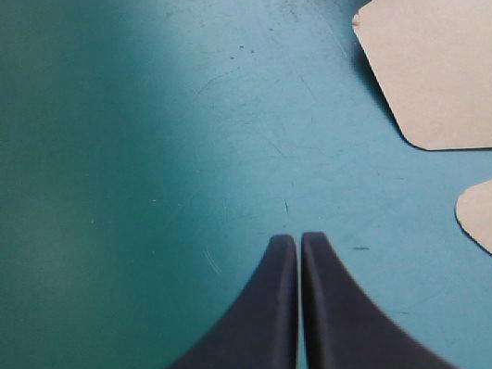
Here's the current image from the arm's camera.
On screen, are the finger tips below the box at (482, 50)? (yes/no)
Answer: yes
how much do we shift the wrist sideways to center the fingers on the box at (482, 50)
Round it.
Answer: 0.12 meters right
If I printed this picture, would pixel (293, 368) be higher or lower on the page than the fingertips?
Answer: lower
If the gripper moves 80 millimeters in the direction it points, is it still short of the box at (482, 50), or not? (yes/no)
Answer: yes
